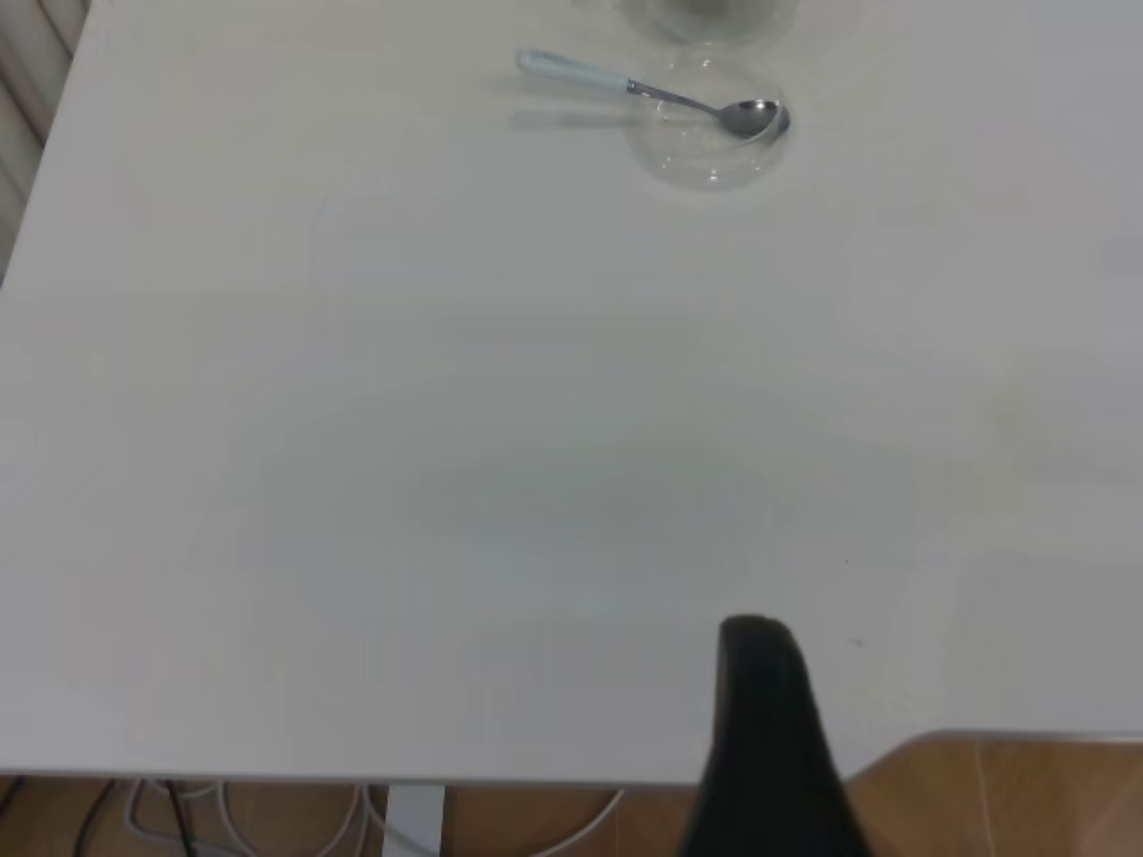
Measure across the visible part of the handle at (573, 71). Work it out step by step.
True size ~ 6.2 cm
Edge pixels: (516, 57), (627, 84)
Size in the image = sqrt((627 - 516)**2 + (84 - 57)**2) = 114 px
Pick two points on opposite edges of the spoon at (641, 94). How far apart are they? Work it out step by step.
True size ~ 14.8 cm
Edge pixels: (521, 68), (788, 126)
Size in the image = sqrt((788 - 521)**2 + (126 - 68)**2) = 273 px
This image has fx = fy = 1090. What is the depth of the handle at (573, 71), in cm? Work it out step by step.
Depth = focal length * true size / size in the image = 1090 * 6.2 / 114 = 59.3 cm
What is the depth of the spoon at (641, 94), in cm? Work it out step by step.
Depth = focal length * true size / size in the image = 1090 * 14.8 / 273 = 59.1 cm
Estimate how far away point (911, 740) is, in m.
0.442
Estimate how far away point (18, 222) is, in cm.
66.2
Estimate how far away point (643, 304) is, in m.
0.538
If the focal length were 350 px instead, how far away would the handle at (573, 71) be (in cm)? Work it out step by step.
Depth = focal length * true size / size in the image = 350 * 6.2 / 114 = 19.0 cm
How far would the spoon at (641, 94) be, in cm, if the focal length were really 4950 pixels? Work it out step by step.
Depth = focal length * true size / size in the image = 4950 * 14.8 / 273 = 268.4 cm
